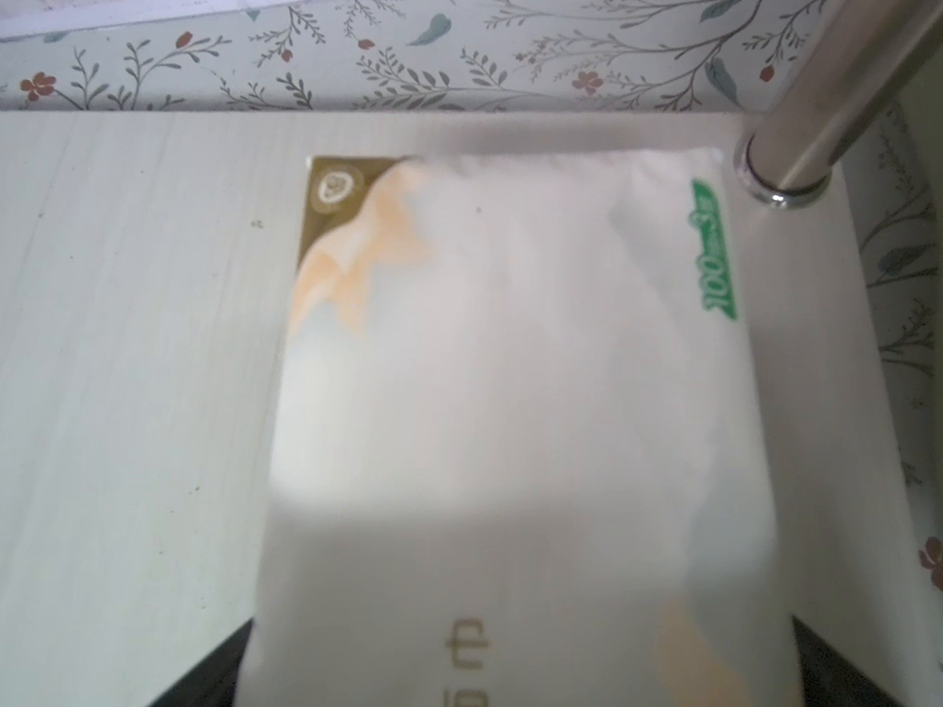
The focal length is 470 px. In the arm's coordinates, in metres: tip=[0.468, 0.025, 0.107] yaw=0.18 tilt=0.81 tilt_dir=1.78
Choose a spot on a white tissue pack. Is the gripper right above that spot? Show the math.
White tissue pack: pixel (562, 282)
Where the gripper would land: (524, 633)
Error right in the picture ~ 0.007 m
Error up in the picture ~ 0.057 m
Picture right, in the arm's axes = (cos(yaw), sin(yaw)) = (cos(0.18), sin(0.18)) = (0.984, 0.179)
Picture up, in the arm's axes = (-sin(yaw), cos(yaw)) = (-0.179, 0.984)
Move = error right * picture right + error up * picture up = 0.007 * (0.984, 0.179) + 0.057 * (-0.179, 0.984) = (-0.003, 0.057) m
Goal = tip + move = (0.468, 0.025) + (-0.003, 0.057) = (0.465, 0.082) m
Length of the move = sqrt((-0.003)**2 + 0.057**2) = 0.057 m
Lined up (within 0.02 m)? 0.057 >= 0.02, so no
